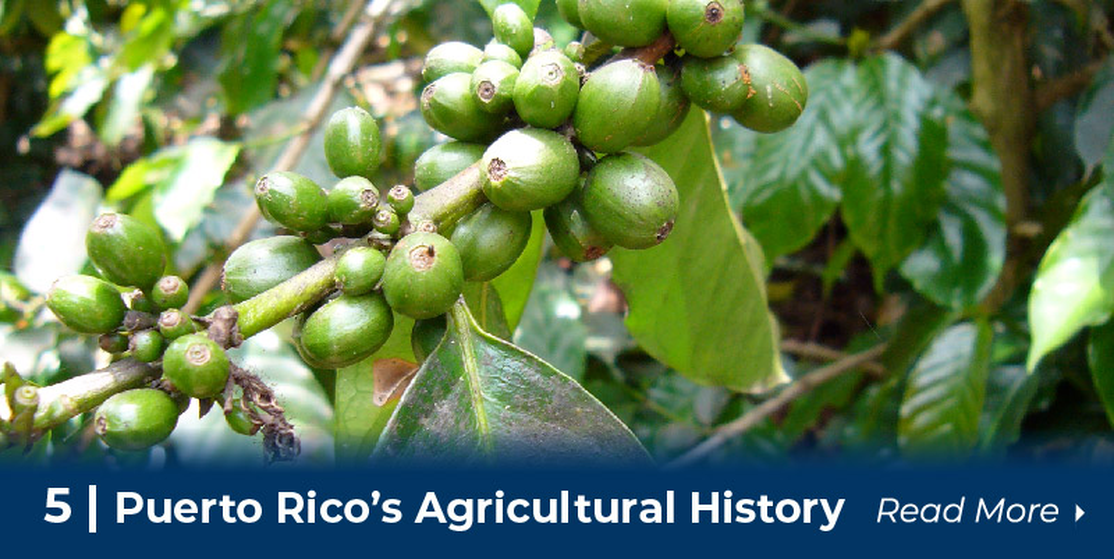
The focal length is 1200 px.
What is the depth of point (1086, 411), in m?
0.334
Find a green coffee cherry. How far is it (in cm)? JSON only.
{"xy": [266, 265], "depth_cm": 16.8}
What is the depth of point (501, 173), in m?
0.164
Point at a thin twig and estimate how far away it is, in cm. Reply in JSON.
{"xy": [776, 403], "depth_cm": 37.3}
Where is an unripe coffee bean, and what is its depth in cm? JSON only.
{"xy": [529, 169], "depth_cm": 16.4}
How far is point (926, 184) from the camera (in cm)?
31.7
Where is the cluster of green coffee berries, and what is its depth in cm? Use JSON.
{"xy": [141, 331], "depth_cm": 15.7}
